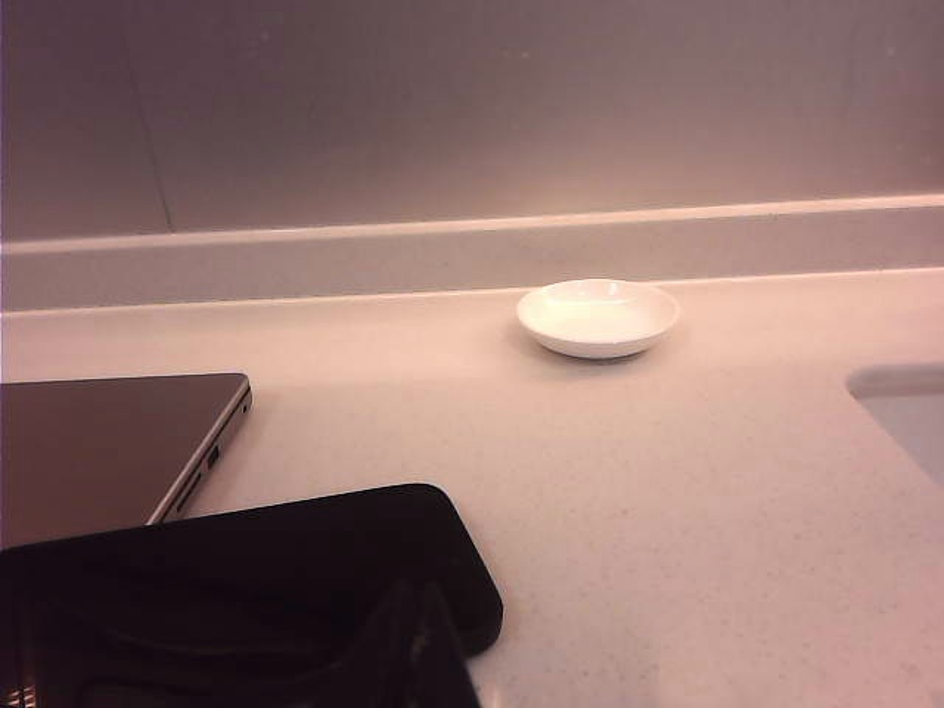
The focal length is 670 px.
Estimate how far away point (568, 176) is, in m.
0.497
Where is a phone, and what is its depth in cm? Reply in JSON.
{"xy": [244, 592], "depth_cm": 23.2}
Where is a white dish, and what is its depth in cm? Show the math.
Location: (598, 316)
Opposite edges: (518, 320), (679, 320)
Size in pixels = 679 - 518 = 161 px
Actual size ~ 9.7 cm
Distance = focal length * actual size / size in pixels = 670 * 9.7 / 161 = 40.4 cm
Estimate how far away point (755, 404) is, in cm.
34.6
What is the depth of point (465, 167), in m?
0.495
